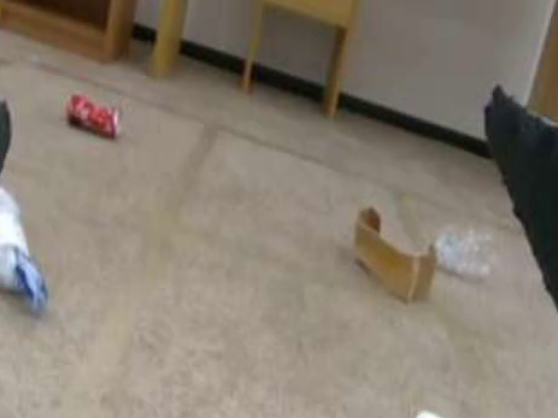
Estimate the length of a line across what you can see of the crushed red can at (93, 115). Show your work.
Physical span ≈ 12.7 cm
Edges: (66, 106), (118, 124)
Span in pixels = √((118 - 66)² + (124 - 106)²) = 55 px
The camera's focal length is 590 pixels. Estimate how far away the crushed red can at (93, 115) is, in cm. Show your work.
Depth = focal length × physical span / span in pixels = 590 × 12.7 / 55 = 136.2 cm
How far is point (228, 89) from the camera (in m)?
2.098
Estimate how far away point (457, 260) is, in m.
1.227
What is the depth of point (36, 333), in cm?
74.2
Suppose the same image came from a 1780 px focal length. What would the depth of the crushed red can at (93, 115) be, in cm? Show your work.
Depth = focal length × physical span / span in pixels = 1780 × 12.7 / 55 = 411.0 cm
